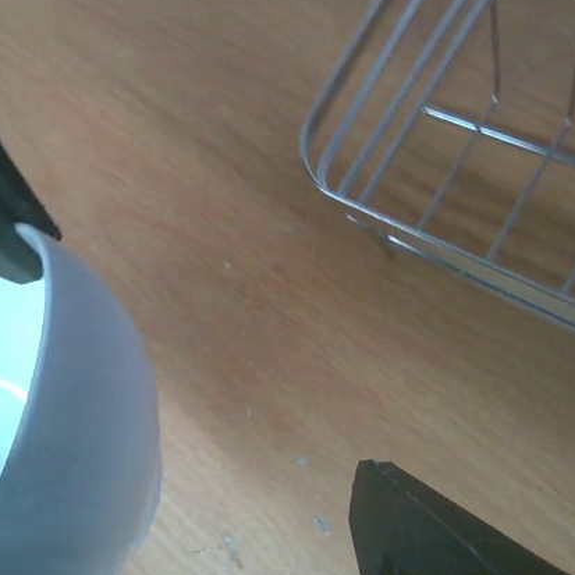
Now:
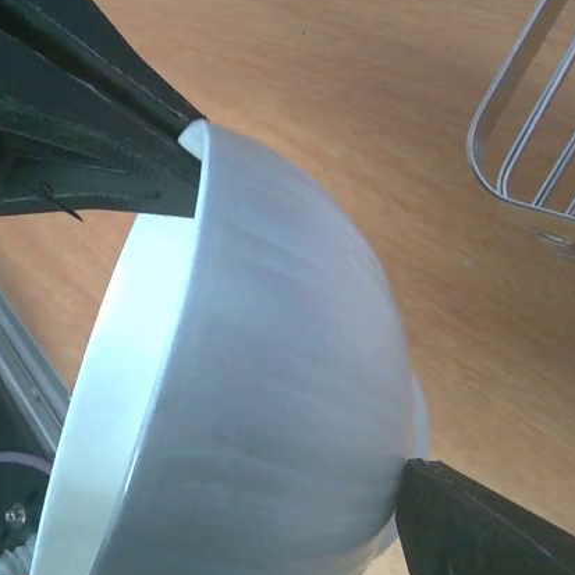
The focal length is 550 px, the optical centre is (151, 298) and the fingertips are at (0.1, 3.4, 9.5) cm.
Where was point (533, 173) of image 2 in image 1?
[344, 157]
